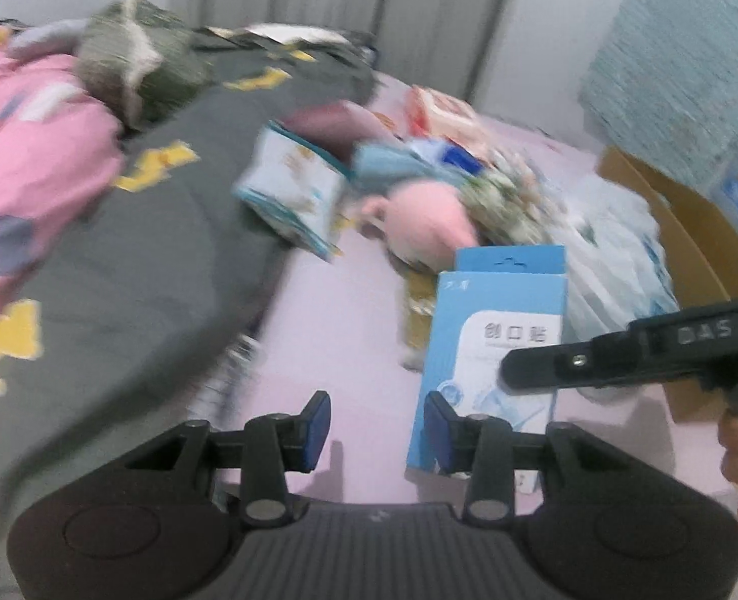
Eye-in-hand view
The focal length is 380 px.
Question: Of the two, the pale plastic bag at (613,249) and the spot at pixel (395,62), which one is farther back?
Answer: The spot at pixel (395,62).

Question: Of the two, the green pillow at (131,62) and the grey blanket at (121,269), which one is farther back?
Answer: The green pillow.

Question: Of the two, the folded blue cloth at (385,164) and the spot at pixel (368,25), which one is farther back?
Answer: The spot at pixel (368,25).

Question: Of the two, the spot at pixel (318,94) and the pink plush at (425,224), which one is farther back?
Answer: The spot at pixel (318,94).

Question: Of the two, the spot at pixel (112,446) and the white-and-blue packet at (293,194), which one is farther back?
Answer: The white-and-blue packet at (293,194).

Question: So how far is the green pillow at (131,62) from the folded blue cloth at (385,164)?
Answer: 12.6 in.

Question: Compute the norm of the vector from the white-and-blue packet at (293,194) to the pink plush at (425,224).
Answer: 4.2 in.

Question: distance from camera to the brown cardboard box at (679,230)?
Answer: 11.9 in.

